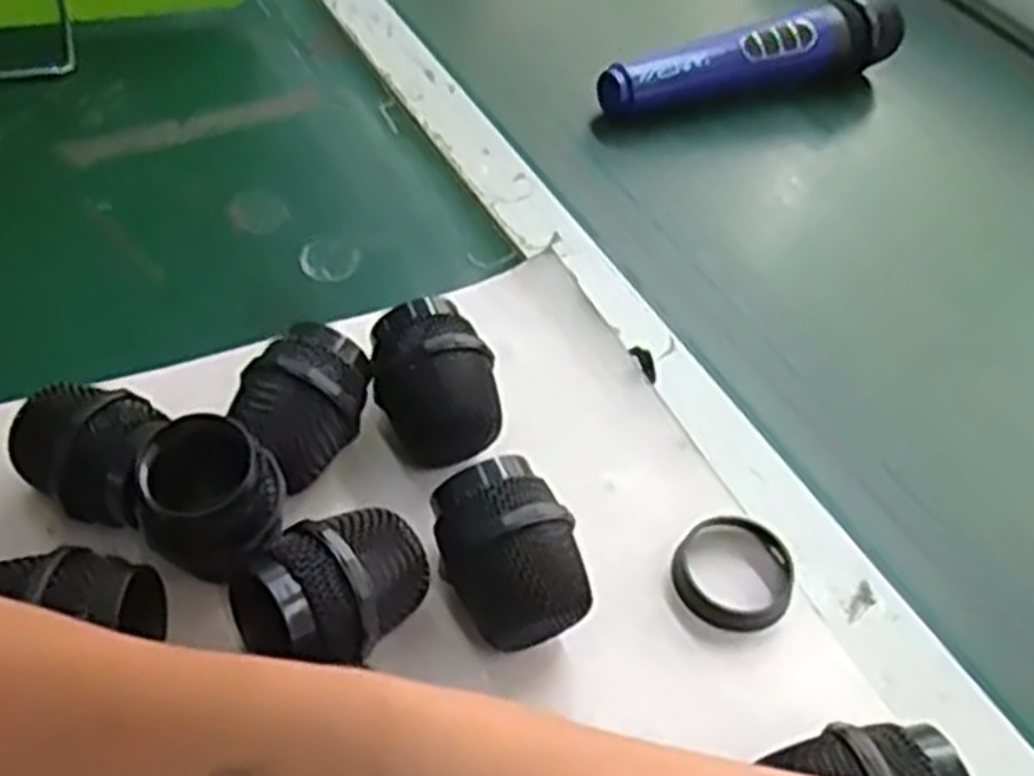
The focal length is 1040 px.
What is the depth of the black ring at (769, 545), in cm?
38.5
